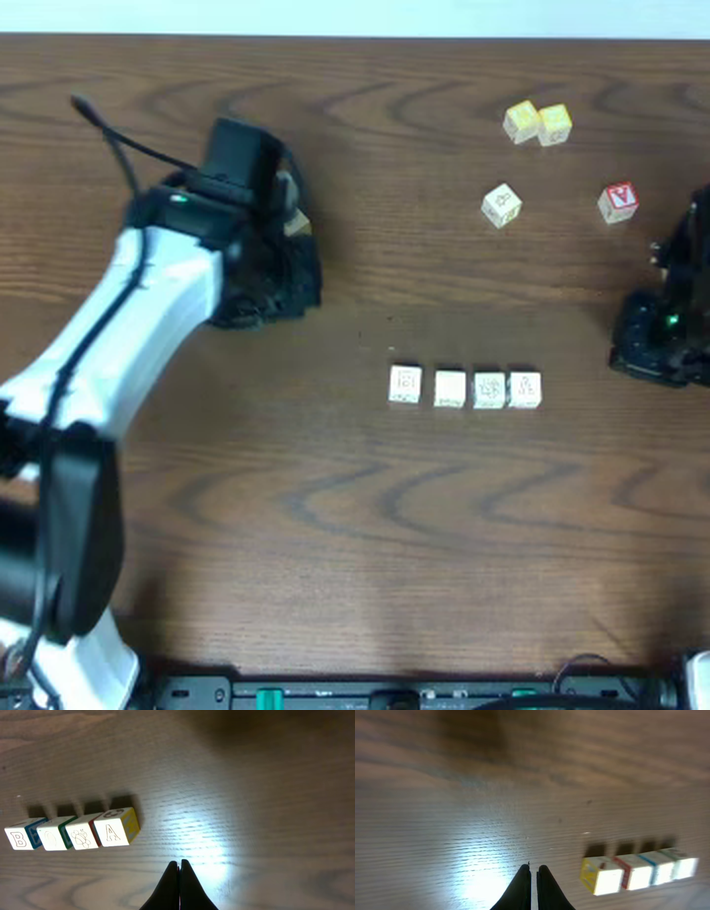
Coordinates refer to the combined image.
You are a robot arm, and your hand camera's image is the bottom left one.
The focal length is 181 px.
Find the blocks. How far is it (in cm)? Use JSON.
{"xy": [72, 830], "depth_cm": 18.4}
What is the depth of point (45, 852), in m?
0.250
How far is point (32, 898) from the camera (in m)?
0.296
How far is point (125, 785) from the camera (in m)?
0.186
